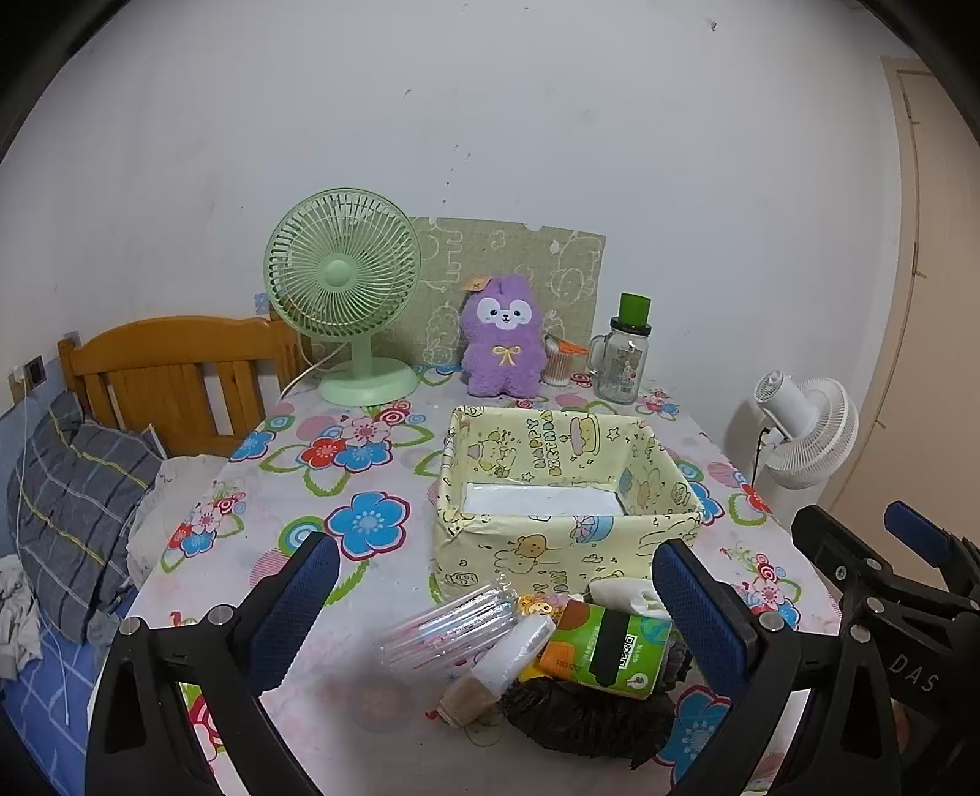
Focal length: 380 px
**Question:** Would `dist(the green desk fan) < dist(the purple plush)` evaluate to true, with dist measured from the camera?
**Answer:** yes

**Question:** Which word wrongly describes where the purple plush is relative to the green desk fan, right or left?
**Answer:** left

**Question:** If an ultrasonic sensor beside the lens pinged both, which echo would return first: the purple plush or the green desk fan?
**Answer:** the green desk fan

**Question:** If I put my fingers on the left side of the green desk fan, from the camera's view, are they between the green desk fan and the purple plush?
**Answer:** no

